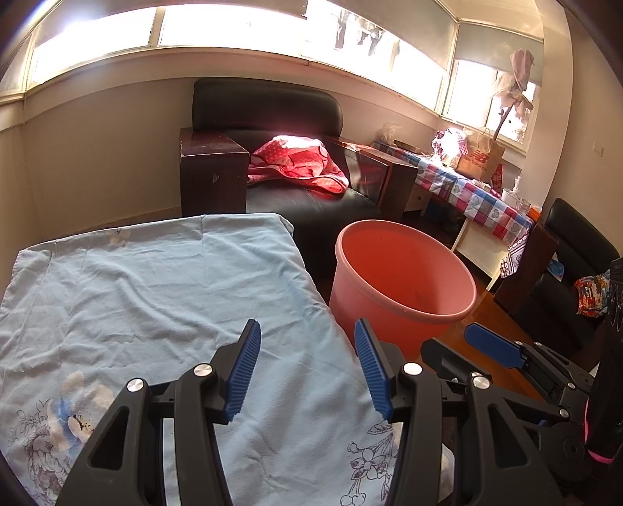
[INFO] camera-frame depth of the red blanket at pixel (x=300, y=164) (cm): 93.9
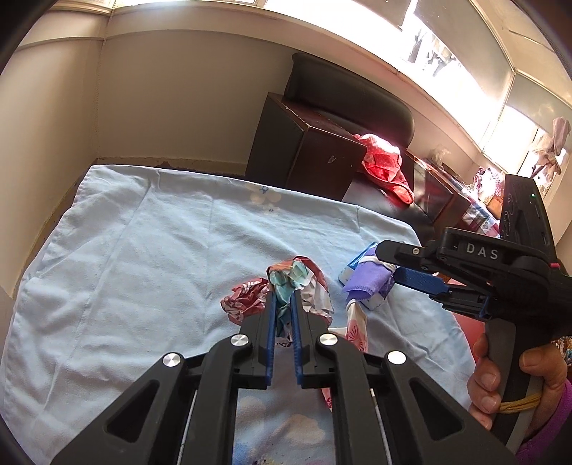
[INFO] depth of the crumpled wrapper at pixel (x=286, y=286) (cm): 12.8
